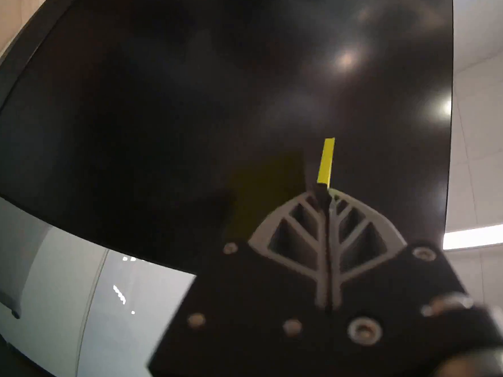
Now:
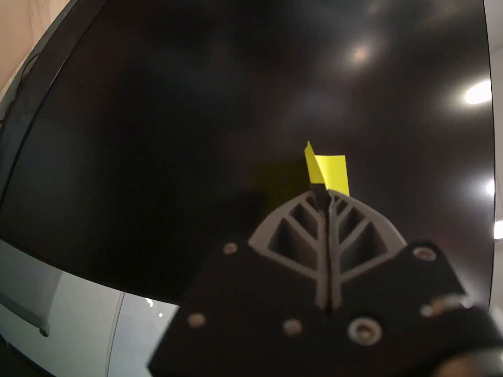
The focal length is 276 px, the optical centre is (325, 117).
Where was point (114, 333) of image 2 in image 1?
[84, 328]
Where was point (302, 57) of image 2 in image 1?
[286, 56]
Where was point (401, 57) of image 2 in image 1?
[381, 63]
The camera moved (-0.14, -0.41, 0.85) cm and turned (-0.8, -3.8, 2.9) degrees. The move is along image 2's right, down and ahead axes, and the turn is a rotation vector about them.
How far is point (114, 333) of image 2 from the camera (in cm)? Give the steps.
In image 1: (84, 328)
Lens distortion: too large to triangulate
Depth by eye ≈ 139.1 cm
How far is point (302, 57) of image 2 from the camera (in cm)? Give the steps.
In image 1: (286, 56)
Lens distortion: small
Corrected for the turn = (286, 56) rotated by (0.8, 3.8, -2.9) degrees = (301, 54)
Parallax in y = 54 - 57 = -3 px, too small to triangulate
Depth by eye ≈ 18.3 cm
